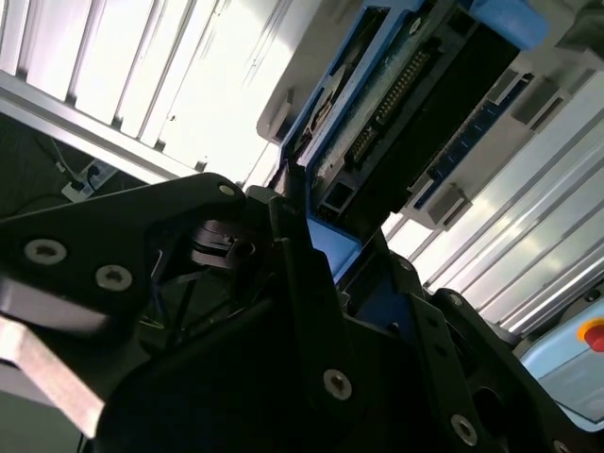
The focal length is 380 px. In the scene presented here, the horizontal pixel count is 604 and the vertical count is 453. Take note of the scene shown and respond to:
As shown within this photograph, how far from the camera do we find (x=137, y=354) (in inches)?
2.72

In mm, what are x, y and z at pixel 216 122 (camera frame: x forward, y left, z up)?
(328, 74, 89)

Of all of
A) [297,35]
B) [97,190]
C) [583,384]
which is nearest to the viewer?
[297,35]

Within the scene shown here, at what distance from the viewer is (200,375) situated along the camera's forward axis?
0.065 m

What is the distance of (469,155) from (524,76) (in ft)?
0.246

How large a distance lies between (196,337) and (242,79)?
27.7cm

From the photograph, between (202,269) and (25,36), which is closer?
(202,269)

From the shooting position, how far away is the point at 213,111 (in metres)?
0.323

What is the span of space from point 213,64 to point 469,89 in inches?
9.68

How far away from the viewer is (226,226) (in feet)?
0.357

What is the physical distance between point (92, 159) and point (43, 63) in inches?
40.20

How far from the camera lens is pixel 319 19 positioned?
0.280 meters

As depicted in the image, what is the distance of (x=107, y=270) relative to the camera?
70mm

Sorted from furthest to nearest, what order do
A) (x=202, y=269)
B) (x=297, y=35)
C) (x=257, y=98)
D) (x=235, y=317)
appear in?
1. (x=257, y=98)
2. (x=297, y=35)
3. (x=202, y=269)
4. (x=235, y=317)

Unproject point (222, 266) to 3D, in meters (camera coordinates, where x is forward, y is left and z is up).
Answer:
(0.110, 0.023, -0.013)

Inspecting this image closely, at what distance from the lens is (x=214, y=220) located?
0.349ft

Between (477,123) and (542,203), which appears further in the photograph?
(542,203)

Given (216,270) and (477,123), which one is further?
(477,123)

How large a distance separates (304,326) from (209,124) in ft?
0.940

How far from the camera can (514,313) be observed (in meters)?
0.452

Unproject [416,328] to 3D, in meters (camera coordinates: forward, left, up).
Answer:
(0.094, -0.029, -0.027)

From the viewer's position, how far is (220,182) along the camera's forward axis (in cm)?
11.4

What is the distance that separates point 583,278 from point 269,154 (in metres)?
0.383
